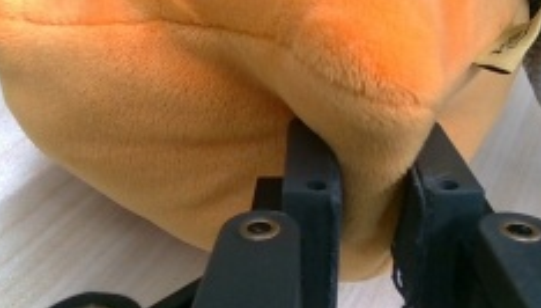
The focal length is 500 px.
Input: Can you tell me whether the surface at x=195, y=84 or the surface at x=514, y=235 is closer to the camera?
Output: Going with the surface at x=514, y=235.
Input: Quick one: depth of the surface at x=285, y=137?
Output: It's about 99 mm away.
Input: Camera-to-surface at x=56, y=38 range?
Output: It's roughly 95 mm from the lens.
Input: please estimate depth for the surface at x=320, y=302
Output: Around 81 mm.
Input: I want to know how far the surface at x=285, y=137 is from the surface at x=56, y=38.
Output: It comes to 46 mm.
